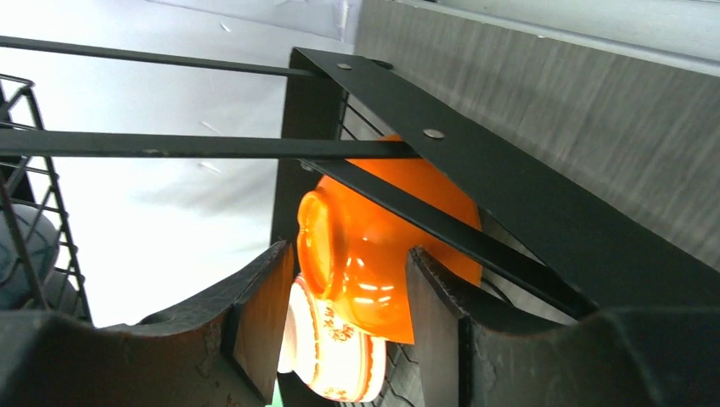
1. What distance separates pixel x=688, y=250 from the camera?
110 millimetres
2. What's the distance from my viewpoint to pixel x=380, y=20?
265 millimetres
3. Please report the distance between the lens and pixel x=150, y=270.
406 millimetres
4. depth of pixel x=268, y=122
372 millimetres
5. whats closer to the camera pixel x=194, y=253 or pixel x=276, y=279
pixel x=276, y=279
